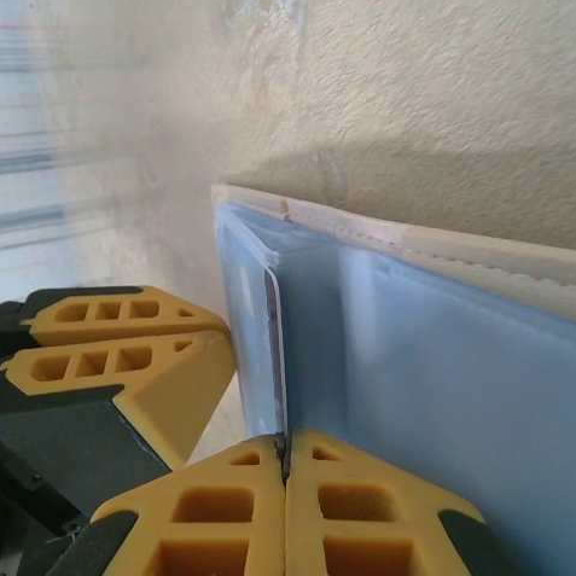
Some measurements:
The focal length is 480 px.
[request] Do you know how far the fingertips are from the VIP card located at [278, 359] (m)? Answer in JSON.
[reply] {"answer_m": 0.019}
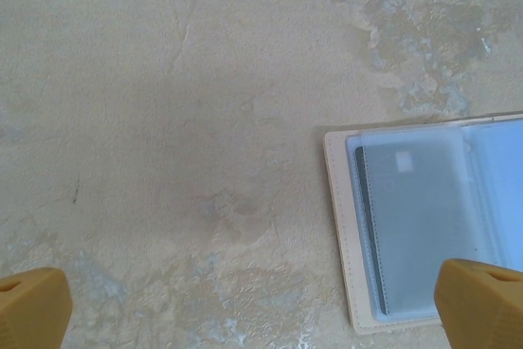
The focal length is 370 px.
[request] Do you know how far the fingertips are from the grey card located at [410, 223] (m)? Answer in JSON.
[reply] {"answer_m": 0.140}
